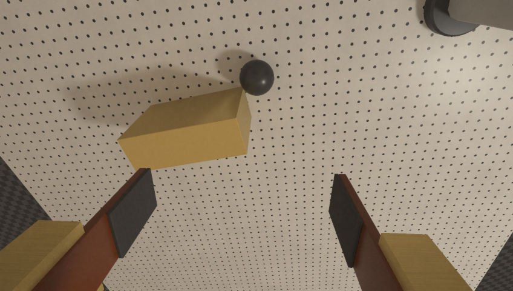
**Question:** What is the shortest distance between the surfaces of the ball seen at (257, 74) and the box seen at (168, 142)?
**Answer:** Around 0.006 meters

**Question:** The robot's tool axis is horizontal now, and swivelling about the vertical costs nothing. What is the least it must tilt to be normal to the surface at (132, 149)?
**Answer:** Around 90°

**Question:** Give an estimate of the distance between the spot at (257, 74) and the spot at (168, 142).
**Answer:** Around 0.164 meters

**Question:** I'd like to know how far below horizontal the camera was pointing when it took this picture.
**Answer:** Around 57°

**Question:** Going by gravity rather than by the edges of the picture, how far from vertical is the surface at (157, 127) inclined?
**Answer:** Around 0°

